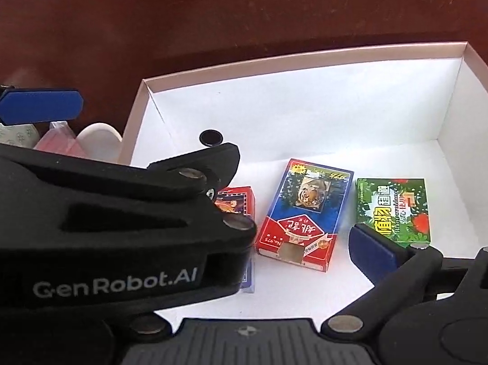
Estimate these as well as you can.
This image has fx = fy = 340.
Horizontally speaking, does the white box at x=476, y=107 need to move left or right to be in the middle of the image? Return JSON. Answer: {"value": "left"}
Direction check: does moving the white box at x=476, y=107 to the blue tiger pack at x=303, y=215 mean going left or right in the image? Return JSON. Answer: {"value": "left"}
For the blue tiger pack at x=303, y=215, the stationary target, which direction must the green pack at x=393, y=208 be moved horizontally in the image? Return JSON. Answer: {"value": "left"}
